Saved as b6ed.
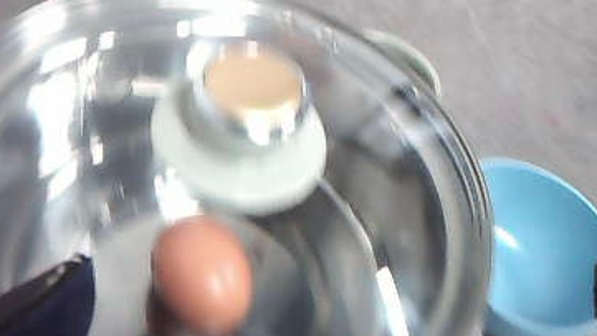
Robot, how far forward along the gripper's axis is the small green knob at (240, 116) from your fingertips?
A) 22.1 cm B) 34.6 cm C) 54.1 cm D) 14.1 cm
D
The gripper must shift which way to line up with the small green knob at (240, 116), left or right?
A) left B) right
A
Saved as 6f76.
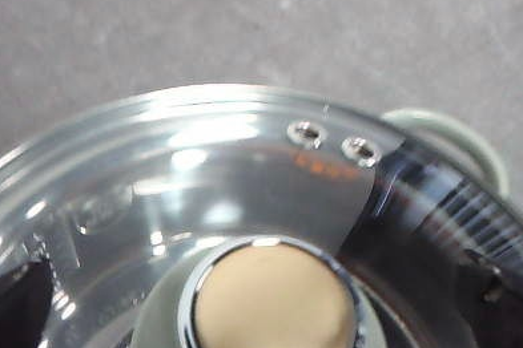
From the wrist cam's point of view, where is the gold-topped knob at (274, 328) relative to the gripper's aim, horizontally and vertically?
Right: 0.5 cm / down: 1.9 cm
